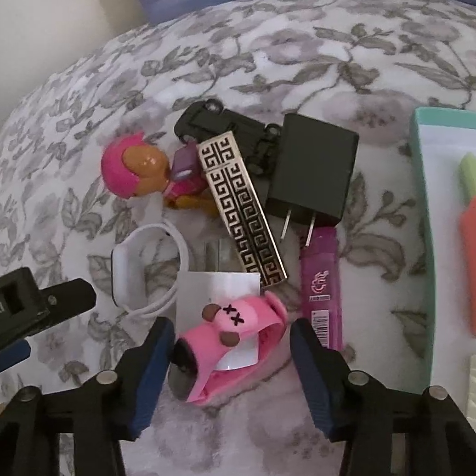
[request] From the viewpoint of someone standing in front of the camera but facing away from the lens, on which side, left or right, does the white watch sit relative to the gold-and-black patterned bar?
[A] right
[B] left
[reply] B
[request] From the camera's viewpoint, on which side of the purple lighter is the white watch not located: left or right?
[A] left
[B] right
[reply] B
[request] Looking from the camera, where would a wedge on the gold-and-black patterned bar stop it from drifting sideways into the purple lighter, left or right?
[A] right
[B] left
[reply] A
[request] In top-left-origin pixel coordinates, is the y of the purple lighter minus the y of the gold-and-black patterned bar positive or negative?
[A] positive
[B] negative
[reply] A
